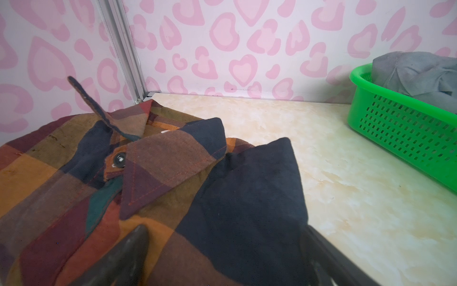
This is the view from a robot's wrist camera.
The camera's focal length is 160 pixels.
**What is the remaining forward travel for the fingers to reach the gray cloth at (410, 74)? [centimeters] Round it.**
19 centimetres

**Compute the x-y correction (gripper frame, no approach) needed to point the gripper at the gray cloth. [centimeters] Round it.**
right 28 centimetres and up 7 centimetres

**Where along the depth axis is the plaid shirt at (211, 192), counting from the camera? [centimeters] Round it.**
14 centimetres

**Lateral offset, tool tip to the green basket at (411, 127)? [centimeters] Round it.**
right 29 centimetres

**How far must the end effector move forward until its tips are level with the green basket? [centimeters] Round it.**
16 centimetres

